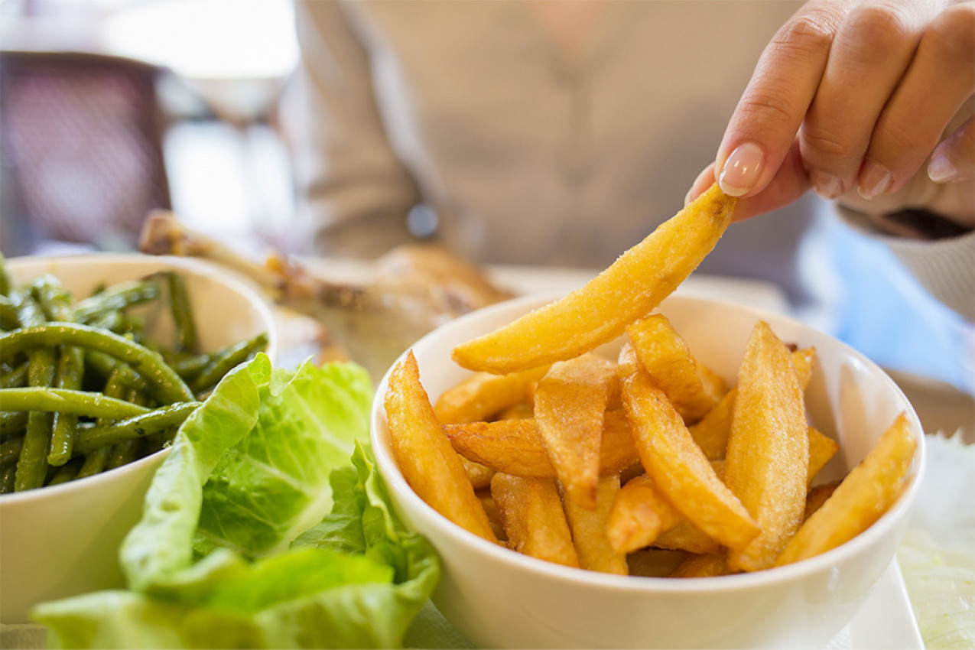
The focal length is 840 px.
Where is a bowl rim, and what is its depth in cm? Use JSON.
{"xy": [646, 580], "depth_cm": 16.9}
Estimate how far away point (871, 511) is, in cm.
18.1
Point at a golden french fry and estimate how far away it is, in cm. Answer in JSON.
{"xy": [607, 294], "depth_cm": 21.0}
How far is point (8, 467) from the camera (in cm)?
23.3
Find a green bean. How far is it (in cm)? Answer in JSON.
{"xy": [36, 424], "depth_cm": 23.3}
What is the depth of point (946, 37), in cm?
21.1
